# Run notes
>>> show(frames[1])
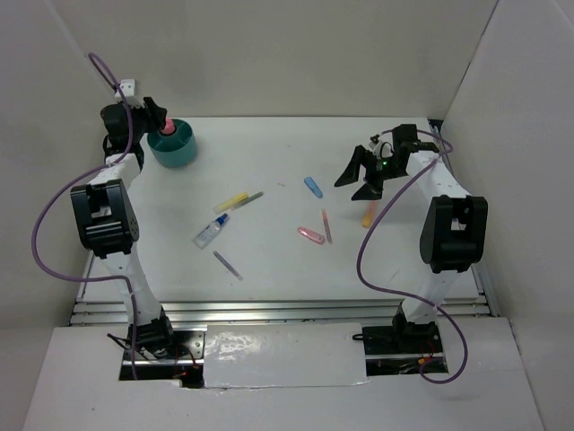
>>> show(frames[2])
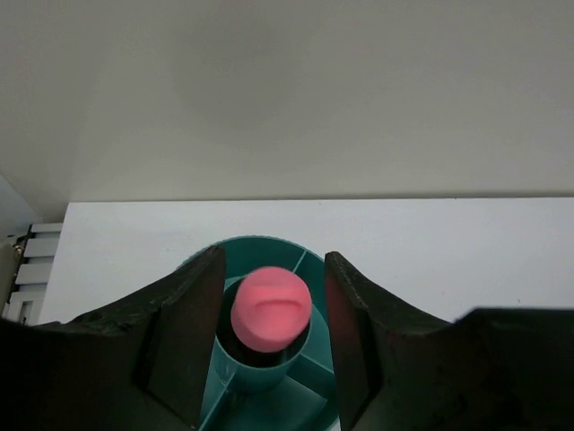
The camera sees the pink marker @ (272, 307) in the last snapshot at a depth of 7.3 inches.
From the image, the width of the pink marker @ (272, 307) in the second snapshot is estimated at 1.7 inches.
